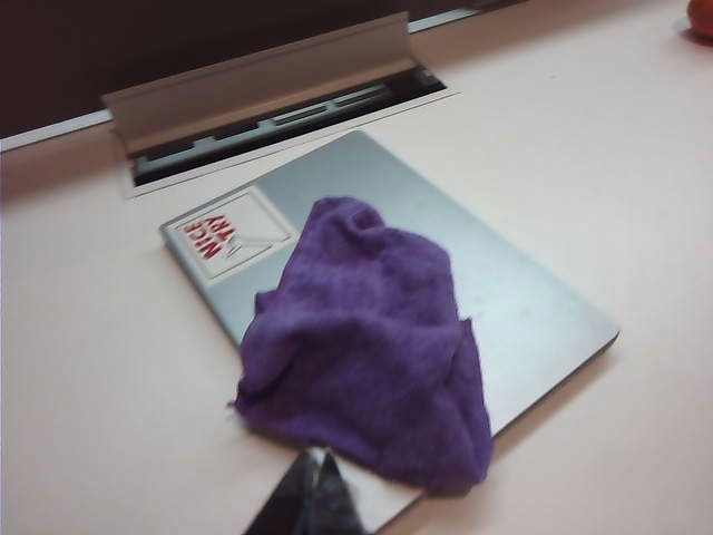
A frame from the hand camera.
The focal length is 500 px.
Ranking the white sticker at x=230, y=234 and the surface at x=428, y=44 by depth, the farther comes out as the surface at x=428, y=44.
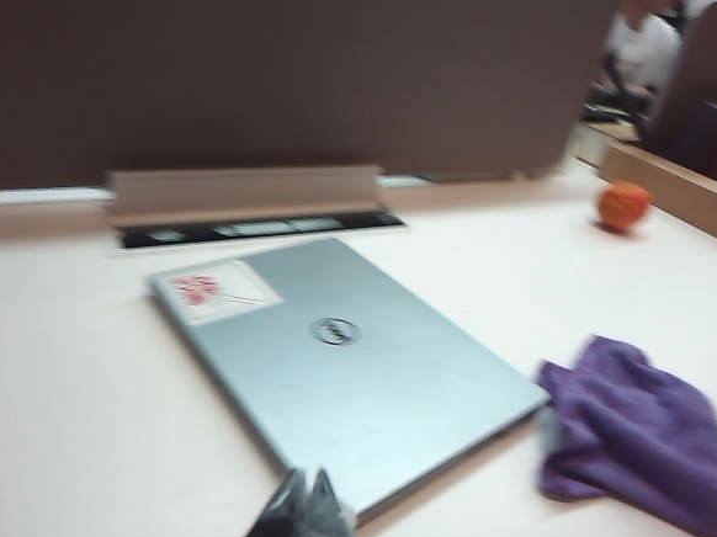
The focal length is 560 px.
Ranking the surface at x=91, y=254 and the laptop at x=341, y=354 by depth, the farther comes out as the surface at x=91, y=254.
